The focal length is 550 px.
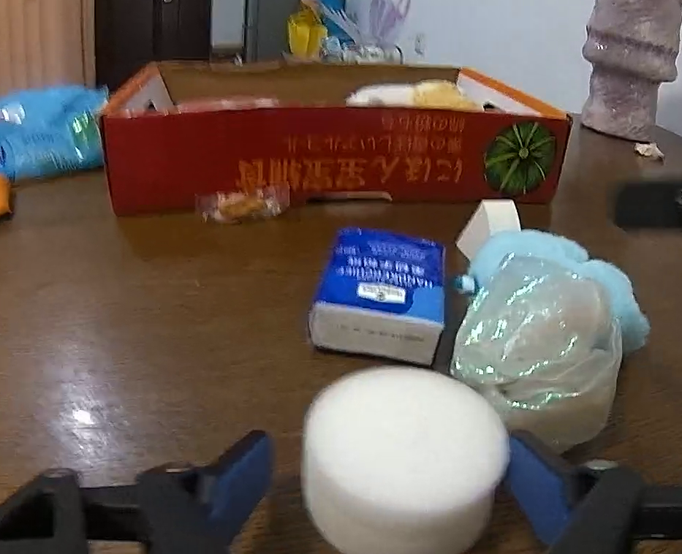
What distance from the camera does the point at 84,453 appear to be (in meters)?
0.173

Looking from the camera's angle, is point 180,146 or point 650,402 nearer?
point 650,402

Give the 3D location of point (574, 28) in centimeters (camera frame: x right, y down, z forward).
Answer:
(50.7, -56.4, 104.9)

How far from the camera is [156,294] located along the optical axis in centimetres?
26.5

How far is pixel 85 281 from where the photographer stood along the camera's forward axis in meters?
0.274

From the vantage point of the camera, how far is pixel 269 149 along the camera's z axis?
1.116ft

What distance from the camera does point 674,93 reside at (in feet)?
2.551

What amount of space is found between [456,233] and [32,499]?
29.7 centimetres

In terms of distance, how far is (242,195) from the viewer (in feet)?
1.112

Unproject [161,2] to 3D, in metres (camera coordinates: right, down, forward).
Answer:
(-1.573, -2.341, 4.073)

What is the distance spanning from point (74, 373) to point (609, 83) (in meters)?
0.698

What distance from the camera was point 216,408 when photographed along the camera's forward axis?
7.77 inches

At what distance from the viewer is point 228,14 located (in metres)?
4.252

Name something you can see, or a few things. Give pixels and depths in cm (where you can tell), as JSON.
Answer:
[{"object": "white foam puck", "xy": [402, 470], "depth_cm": 12.5}, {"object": "light-blue fluffy ball", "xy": [607, 280]}, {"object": "crinkly clear bag", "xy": [541, 331]}, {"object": "red cardboard box", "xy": [321, 163], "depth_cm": 35.2}]

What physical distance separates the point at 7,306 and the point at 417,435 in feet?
0.747

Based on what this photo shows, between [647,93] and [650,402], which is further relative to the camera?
[647,93]

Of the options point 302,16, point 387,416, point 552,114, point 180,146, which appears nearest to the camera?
point 387,416

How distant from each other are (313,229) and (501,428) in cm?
22.0
